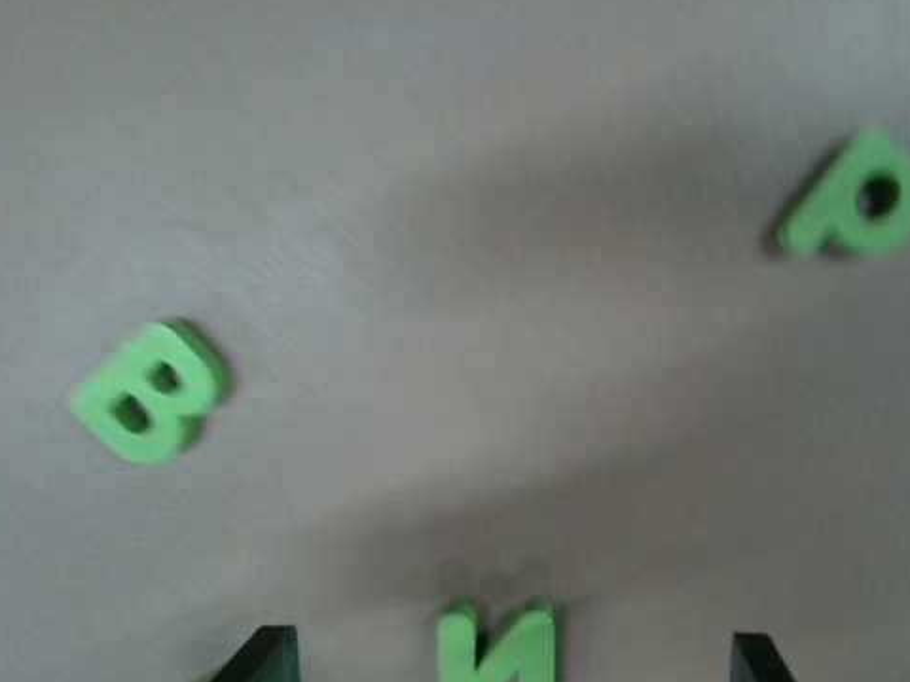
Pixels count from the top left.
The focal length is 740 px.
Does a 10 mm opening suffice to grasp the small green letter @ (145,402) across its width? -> no
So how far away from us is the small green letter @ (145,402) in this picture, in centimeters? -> roughly 16.9 cm
